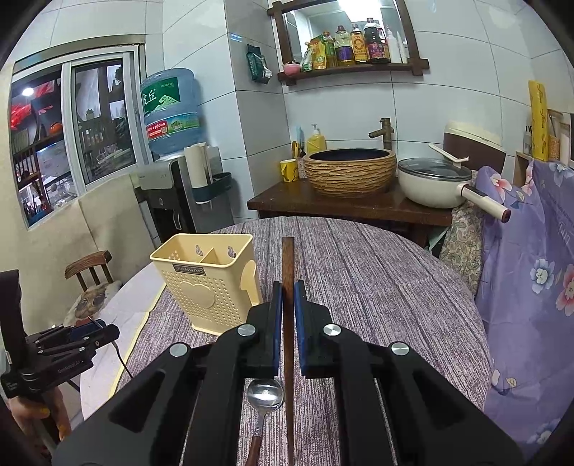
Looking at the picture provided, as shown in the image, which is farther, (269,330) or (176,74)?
(176,74)

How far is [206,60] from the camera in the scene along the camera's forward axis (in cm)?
72.8

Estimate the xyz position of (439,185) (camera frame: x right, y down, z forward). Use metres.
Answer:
(0.445, -0.135, 0.527)

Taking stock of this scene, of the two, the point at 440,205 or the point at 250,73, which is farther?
the point at 250,73

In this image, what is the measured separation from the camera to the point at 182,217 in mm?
839

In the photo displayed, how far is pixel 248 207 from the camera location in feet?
3.05

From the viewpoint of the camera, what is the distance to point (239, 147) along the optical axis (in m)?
0.89

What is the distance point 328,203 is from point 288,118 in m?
0.65

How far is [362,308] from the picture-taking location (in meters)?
0.34

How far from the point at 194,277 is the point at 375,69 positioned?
1.08 meters

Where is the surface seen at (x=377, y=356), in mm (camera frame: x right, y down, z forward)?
(30, 42, 61)

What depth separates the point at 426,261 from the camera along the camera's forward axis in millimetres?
399

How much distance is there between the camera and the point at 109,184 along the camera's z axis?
76.1cm

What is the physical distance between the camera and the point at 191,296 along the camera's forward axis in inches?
11.06

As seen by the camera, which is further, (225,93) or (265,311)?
(225,93)

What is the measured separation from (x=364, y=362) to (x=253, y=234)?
22.79 inches

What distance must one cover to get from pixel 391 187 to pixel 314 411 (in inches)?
32.94

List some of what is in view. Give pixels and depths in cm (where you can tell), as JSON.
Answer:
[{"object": "silver spoon", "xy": [264, 394], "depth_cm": 21.1}, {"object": "long brown wooden chopstick", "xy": [287, 258]}, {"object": "purple tablecloth", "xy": [377, 280], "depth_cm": 38.9}]
